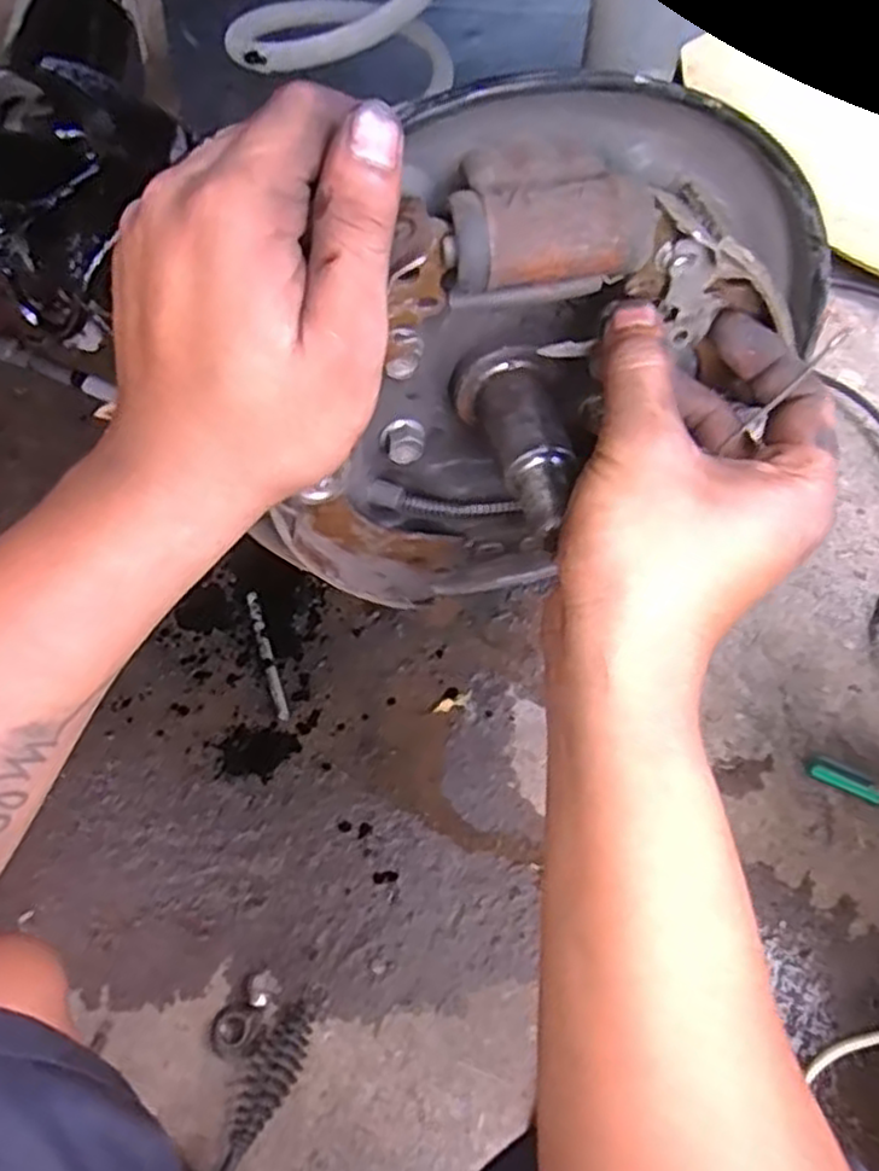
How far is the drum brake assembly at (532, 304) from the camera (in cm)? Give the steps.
Opposite edges: (595, 72), (409, 609)
Physical size ≈ 20.5 cm
Size in pixels = sqrt((595 - 409)^2 + (609 - 72)^2) = 568 px
Focal length ≈ 840 px
Depth = focal length * physical size / size in pixels = 840 * 20.5 / 568 = 30.3 cm
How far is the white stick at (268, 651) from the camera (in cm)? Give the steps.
Opposite edges: (249, 592), (285, 723)
Physical size ≈ 13.1 cm
Size in pixels = sqrt((285 - 249)^2 + (723 - 592)^2) = 136 px
Depth = focal length * physical size / size in pixels = 840 * 13.1 / 136 = 80.9 cm
